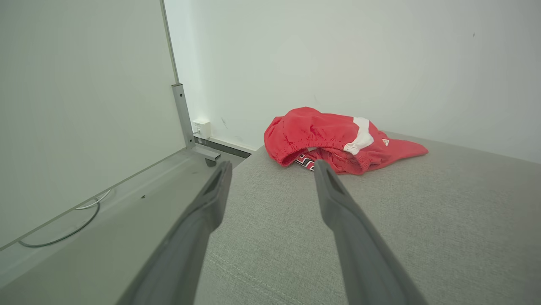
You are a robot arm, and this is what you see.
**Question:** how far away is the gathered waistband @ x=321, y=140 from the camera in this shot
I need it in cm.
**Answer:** Roughly 34.9 cm from the viewpoint.

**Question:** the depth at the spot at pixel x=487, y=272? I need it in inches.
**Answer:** Around 8.0 in.

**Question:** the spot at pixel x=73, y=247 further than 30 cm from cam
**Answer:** Yep.

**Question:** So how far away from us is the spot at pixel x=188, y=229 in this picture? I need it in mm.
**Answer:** Close to 69 mm.

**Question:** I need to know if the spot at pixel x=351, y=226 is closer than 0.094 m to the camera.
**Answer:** Yep.

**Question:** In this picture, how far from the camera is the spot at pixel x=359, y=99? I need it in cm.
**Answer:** Maybe 66.6 cm.

